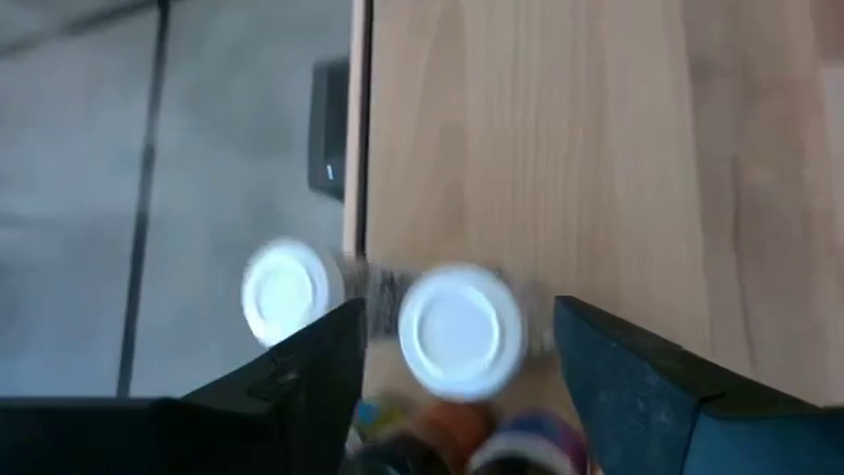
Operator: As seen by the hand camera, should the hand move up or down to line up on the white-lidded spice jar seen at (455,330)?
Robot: down
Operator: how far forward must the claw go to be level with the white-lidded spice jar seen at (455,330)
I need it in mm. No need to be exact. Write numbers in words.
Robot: thirty-two millimetres
